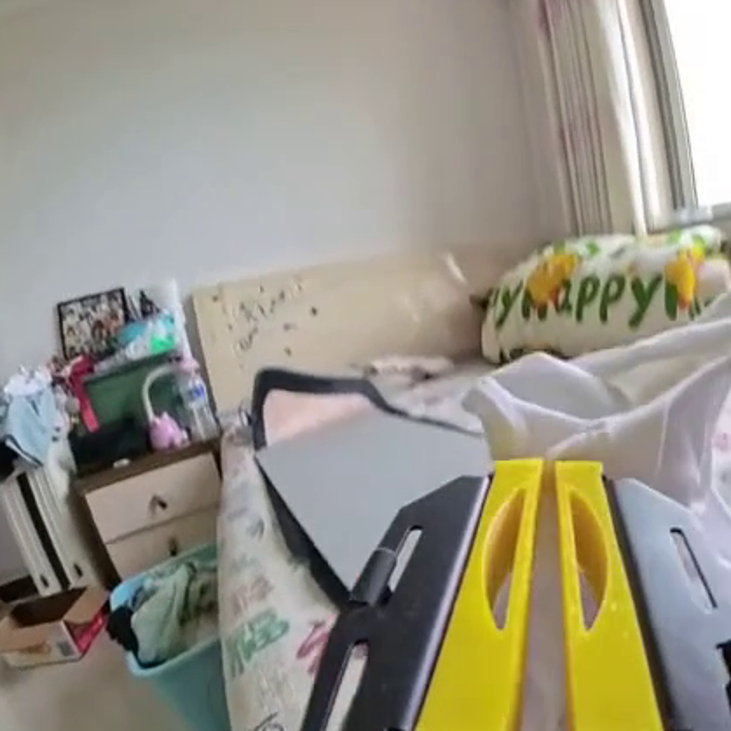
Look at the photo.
is the spot at pixel [536, 278] behind the spot at pixel [248, 283] depth-wise
Return JSON.
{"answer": false}
How far is the spot at pixel [360, 42] from me, looking through this camera? Use metres. Return JSON.
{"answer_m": 2.5}
If you stretched a string from the spot at pixel [536, 278] straight to the spot at pixel [360, 42], how long would it be? Use metres. Return JSON.
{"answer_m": 1.7}
Is the spot at pixel [229, 423] located more distant from the camera compared to the spot at pixel [171, 145]? Return JSON.
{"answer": false}
i need the depth for the spot at pixel [670, 278]
Use metres. Return JSON.
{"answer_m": 1.5}
Give me the range from the camera to the spot at pixel [142, 501]. Use metres. Return JSON.
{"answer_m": 1.8}
How far does the spot at pixel [142, 501] sit from the spot at pixel [229, 423]? Use metres. Return JSON.
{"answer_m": 0.5}
